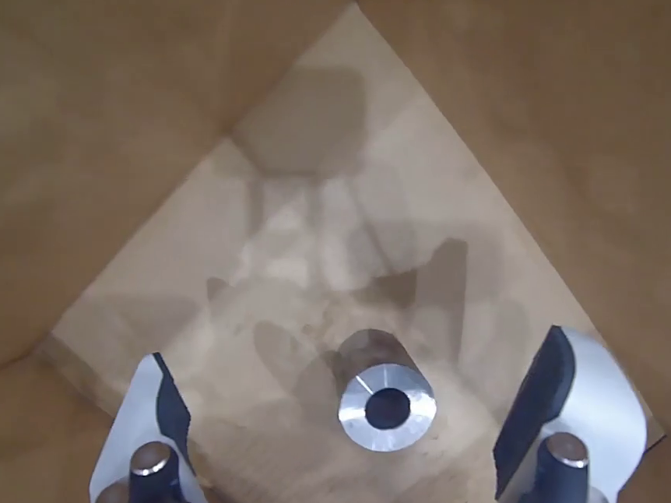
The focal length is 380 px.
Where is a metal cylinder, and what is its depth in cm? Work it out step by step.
Position in the image: (387, 409)
Edges: (339, 419), (416, 365)
Apparent size = sqrt((416 - 339)**2 + (419 - 365)**2) = 94 px
Real size ~ 3.7 cm
Distance from the camera = focal length * real size / apparent size = 380 * 3.7 / 94 = 15.0 cm
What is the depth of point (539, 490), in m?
0.068
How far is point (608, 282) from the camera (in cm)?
15.9
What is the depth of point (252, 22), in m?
0.109
